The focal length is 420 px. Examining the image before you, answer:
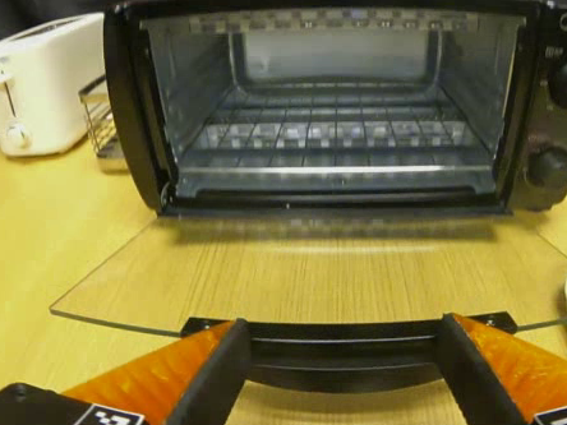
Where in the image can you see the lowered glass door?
(327, 277)

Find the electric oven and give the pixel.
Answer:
[354,96]

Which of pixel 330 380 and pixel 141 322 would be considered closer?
pixel 330 380

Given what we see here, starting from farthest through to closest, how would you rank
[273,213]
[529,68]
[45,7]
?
[45,7] > [273,213] > [529,68]

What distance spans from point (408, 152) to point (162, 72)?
193 millimetres

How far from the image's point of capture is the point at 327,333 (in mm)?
156

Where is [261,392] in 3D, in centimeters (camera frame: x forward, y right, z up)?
(20.2, -1.5, -11.1)

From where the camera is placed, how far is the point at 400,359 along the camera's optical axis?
5.89 inches

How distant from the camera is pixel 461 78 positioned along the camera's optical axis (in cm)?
32.2

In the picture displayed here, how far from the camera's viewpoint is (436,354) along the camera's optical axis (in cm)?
14.5

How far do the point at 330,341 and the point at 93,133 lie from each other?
350 mm

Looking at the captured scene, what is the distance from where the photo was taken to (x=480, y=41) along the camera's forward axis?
10.43 inches

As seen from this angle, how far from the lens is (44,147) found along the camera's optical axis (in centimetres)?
41.9

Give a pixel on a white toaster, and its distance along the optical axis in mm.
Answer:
(36, 86), 372 mm

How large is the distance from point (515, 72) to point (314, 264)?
0.195 m

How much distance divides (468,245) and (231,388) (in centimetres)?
20.6

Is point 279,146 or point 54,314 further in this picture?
point 279,146

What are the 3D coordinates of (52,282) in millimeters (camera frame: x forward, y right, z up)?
(274, -176, -66)

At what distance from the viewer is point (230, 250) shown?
0.961 ft

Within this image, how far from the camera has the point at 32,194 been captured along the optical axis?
0.376 meters
